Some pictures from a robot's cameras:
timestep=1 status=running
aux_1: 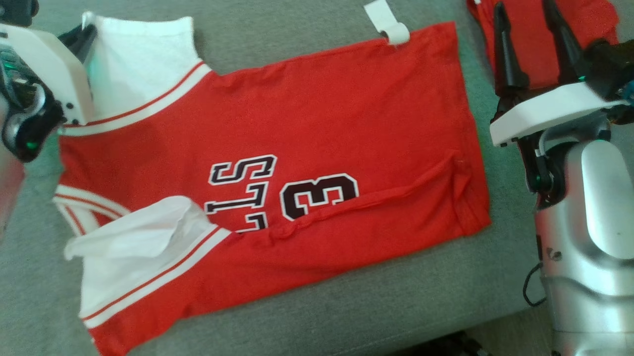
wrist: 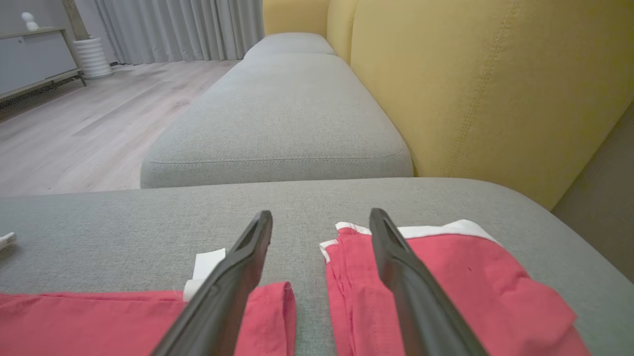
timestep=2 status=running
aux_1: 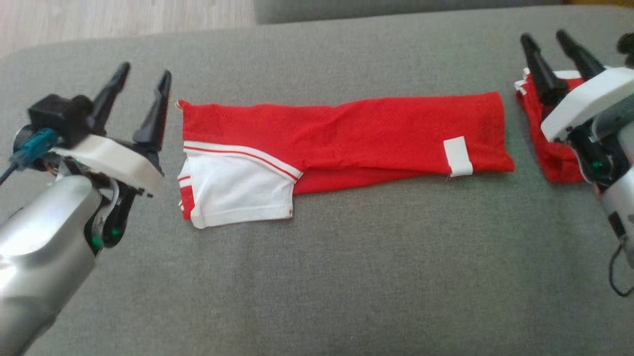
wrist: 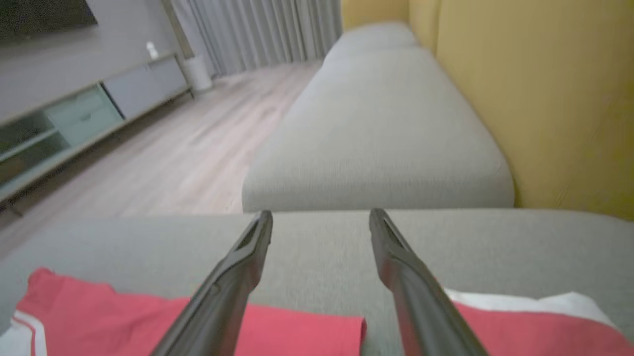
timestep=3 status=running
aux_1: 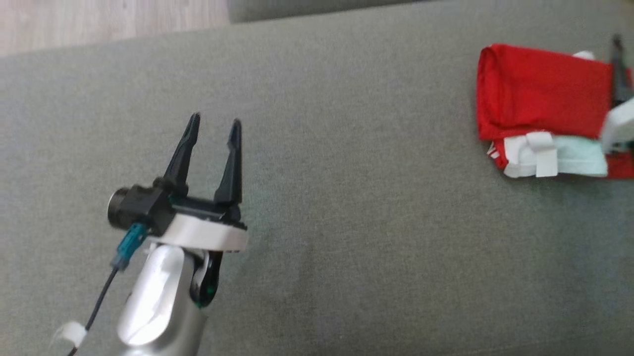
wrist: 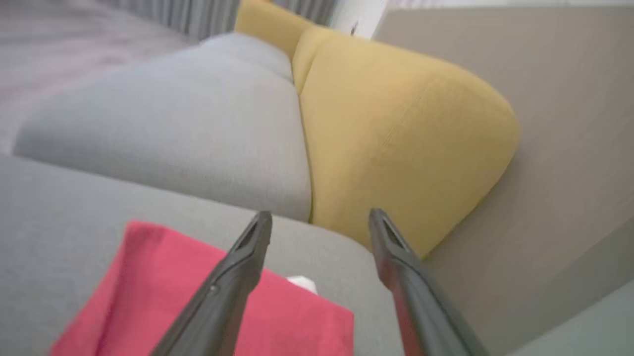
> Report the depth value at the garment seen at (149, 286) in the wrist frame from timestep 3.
6.5 inches
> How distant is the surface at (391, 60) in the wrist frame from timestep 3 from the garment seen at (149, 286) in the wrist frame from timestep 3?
22.3 inches
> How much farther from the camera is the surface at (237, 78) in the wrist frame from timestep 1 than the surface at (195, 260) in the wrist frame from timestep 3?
24.7 inches
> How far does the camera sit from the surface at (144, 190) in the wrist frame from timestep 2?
51.6 inches
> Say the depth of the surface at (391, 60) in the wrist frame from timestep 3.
20.3 inches
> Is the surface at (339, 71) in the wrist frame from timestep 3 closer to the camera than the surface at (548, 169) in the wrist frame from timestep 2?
No
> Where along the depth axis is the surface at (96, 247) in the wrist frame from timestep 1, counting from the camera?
8.8 inches
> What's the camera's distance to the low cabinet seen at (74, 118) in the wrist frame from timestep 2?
64.5 inches
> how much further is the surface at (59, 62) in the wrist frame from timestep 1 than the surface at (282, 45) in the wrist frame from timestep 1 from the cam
14.2 inches
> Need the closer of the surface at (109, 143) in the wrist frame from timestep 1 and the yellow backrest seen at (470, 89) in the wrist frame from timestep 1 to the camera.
The yellow backrest seen at (470, 89) in the wrist frame from timestep 1
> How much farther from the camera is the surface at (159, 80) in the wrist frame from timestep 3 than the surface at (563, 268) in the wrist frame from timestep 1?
15.9 inches
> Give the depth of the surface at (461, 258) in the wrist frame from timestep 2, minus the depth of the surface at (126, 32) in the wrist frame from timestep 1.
-100.7 inches
